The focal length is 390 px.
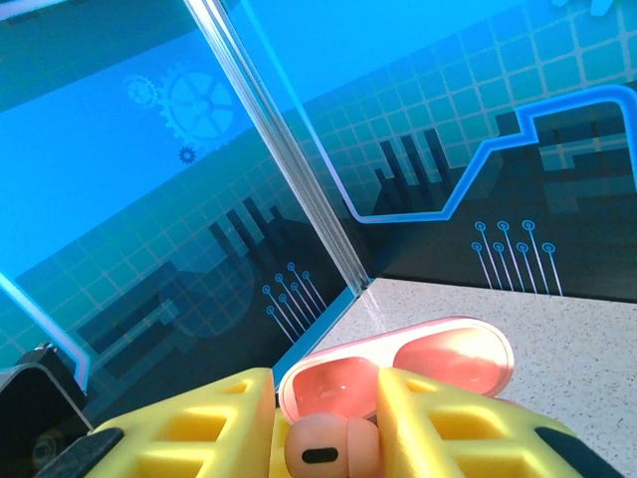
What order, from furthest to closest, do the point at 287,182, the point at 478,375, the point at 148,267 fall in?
1. the point at 287,182
2. the point at 148,267
3. the point at 478,375

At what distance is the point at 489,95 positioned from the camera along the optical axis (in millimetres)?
482

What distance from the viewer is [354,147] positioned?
0.691 meters

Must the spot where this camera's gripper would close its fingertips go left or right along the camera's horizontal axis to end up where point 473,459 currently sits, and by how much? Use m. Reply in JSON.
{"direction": "right", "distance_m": 0.021}

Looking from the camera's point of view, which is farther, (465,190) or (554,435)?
(465,190)

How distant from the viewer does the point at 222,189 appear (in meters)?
0.726

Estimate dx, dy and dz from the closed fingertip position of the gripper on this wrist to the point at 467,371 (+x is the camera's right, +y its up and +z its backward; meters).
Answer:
(0.036, 0.002, -0.007)

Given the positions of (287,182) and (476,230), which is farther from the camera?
(287,182)

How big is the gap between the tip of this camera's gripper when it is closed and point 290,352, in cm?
74.4

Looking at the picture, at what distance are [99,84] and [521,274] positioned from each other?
72.3 centimetres

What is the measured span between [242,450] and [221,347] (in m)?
0.706

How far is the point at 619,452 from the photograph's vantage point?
38.3cm

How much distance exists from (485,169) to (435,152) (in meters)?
0.077

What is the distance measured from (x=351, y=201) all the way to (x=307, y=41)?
304mm

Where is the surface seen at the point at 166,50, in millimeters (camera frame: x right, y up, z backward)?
(-262, 329, -660)

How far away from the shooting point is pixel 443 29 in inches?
18.60

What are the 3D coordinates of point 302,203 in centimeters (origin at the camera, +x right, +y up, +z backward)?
(-3.8, 8.4, -83.2)

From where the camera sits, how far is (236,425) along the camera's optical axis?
65 millimetres

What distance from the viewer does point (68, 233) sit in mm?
576

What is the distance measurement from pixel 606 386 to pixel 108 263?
694 mm

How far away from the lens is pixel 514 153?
505 millimetres

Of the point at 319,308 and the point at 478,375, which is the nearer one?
the point at 478,375

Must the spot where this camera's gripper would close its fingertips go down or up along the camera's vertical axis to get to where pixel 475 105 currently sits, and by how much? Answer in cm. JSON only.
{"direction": "up", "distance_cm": 21.3}

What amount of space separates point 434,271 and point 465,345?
0.671m

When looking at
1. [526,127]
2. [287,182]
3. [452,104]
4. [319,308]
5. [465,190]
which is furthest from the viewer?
[319,308]

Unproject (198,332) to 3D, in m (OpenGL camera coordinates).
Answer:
(-0.218, -0.160, -0.700)

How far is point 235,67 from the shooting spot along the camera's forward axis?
71.5 centimetres
